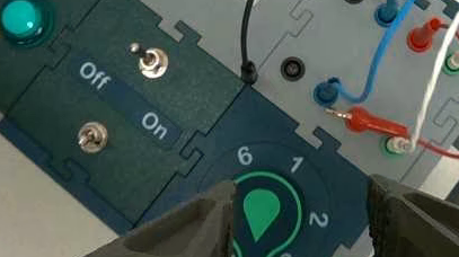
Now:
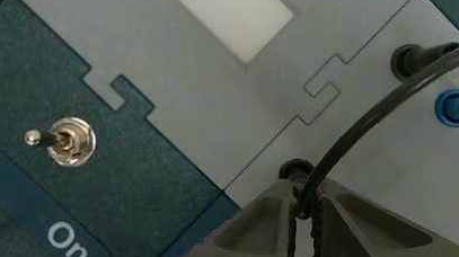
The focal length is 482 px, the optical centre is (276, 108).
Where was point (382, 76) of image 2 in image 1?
[338, 1]
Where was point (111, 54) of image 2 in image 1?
[173, 9]
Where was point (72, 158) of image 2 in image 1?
[155, 72]
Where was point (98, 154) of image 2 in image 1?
[169, 69]
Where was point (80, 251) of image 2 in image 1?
[162, 130]
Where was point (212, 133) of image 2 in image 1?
[237, 48]
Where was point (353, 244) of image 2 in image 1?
on the gripper
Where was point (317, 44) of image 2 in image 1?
out of view
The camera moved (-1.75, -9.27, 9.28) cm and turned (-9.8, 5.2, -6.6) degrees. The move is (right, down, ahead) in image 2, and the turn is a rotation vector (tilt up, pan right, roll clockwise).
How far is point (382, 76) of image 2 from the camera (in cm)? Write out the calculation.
Match in image 1: (338, 1)
Lens distortion: small
Without the rotation = (338, 1) rotated by (9.8, -5.2, 6.6) degrees = (313, -82)
Shift in y = -82 - 76 = -158 px
Pixels from centre = -82 - 108 = -190 px
Depth = (focal length * move down - pixels from centre * move ahead) / shift = (482 * (-9.27) - (-190) * 9.28) / (-158) = (-4468.14 - (-1763.2)) / (-158) = -2704.94 / (-158) = 17.1 cm
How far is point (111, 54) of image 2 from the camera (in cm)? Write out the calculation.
Match in image 1: (173, 9)
Lens distortion: small
Without the rotation = (173, 9) rotated by (9.8, -5.2, 6.6) degrees = (137, -99)
Shift in y = -99 - 54 = -153 px
Pixels from centre = -99 - 108 = -207 px
Depth = (focal length * move down - pixels from centre * move ahead) / shift = (482 * (-9.27) - (-207) * 9.28) / (-153) = (-4468.14 - (-1920.96)) / (-153) = -2547.18 / (-153) = 16.6 cm
